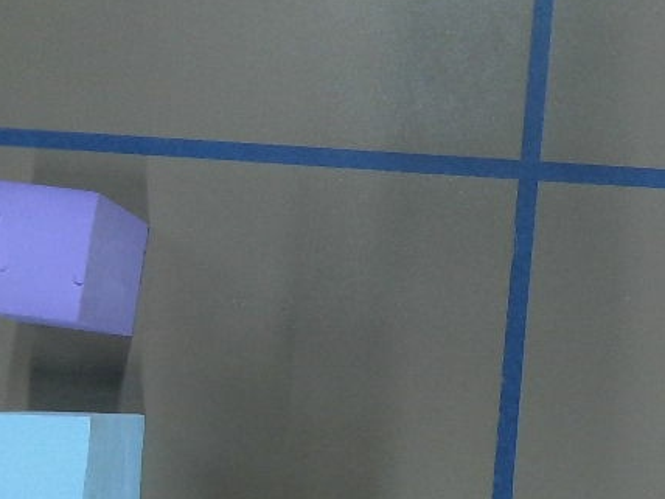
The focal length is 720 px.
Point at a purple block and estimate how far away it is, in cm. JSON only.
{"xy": [50, 255], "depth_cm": 32.4}
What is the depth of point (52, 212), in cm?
32.5
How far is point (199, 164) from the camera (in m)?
0.39
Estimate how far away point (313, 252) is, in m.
0.38
